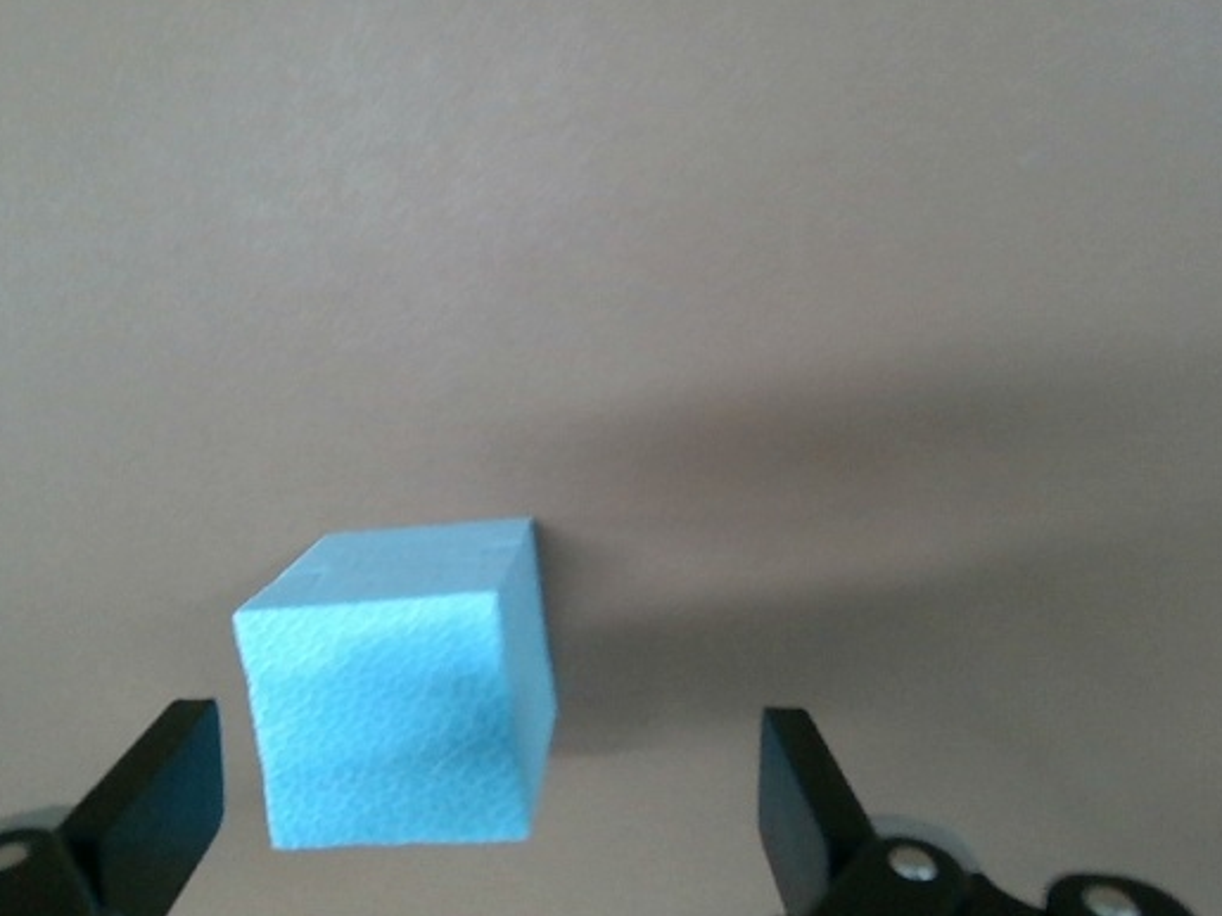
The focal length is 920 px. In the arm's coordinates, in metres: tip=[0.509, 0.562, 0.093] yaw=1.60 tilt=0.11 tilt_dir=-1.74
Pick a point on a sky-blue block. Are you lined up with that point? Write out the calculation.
Sky-blue block: at (397, 665)
Spot straight below the gripper: (545, 598)
Offset right in the picture ~ -0.028 m
Offset up in the picture ~ -0.003 m
Picture right, in the arm's axes = (cos(yaw), sin(yaw)) = (cos(1.60), sin(1.60)) = (-0.029, 1.000)
Picture up, in the arm's axes = (-sin(yaw), cos(yaw)) = (-1.000, -0.029)
Move = offset right * picture right + offset up * picture up = -0.028 * (-0.029, 1.000) + (-0.003) * (-1.000, -0.029) = (0.004, -0.028) m
Goal = tip + move = (0.509, 0.562) + (0.004, -0.028) = (0.513, 0.534) m
Length of the move = sqrt(0.004**2 + (-0.028)**2) = 0.028 m
Lined up (within 0.02 m)? 0.028 >= 0.02, so no
